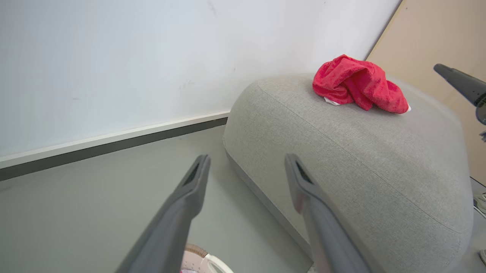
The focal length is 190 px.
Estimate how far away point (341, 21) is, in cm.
91.0
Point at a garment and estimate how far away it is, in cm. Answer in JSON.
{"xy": [350, 82], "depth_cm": 39.4}
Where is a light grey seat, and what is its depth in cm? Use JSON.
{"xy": [384, 158], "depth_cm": 32.9}
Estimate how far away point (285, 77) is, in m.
0.492
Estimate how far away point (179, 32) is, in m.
0.492
